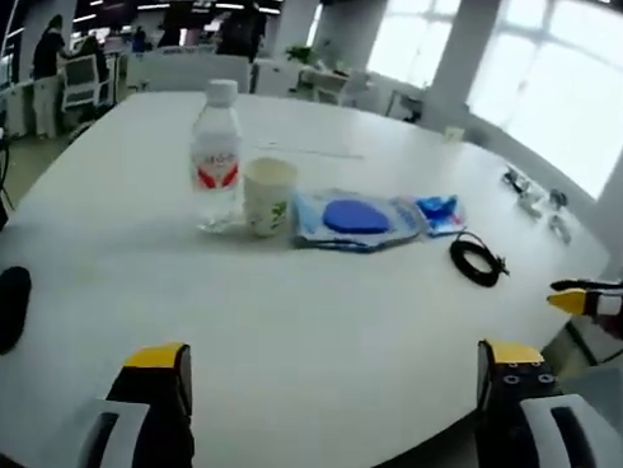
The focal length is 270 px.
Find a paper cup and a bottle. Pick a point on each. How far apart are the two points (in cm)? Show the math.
Paper cup: pixel (271, 173), depth ≈ 32.2 cm
Bottle: pixel (215, 131), depth ≈ 24.2 cm
Offset across the image ≈ 5.3 cm
Depth offset = 32.2 − 24.2 = 8.0 cm
Straight-line distance = √(offset across the image² + depth offset²) = √(5.3² + 8.0²) = 9.6 cm
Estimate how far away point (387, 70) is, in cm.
363.6
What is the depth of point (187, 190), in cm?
36.9
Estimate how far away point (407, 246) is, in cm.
40.1
